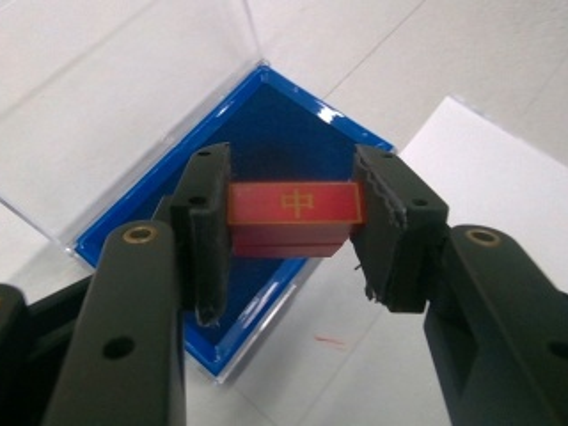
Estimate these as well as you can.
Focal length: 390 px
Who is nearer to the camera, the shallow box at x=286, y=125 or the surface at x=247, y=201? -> surface at x=247, y=201
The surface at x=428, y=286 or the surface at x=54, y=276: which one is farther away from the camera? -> surface at x=54, y=276
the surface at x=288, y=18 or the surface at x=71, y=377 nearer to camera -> surface at x=71, y=377
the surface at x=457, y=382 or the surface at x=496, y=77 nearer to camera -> surface at x=457, y=382
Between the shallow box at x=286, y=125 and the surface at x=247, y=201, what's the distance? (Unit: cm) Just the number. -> 10.0
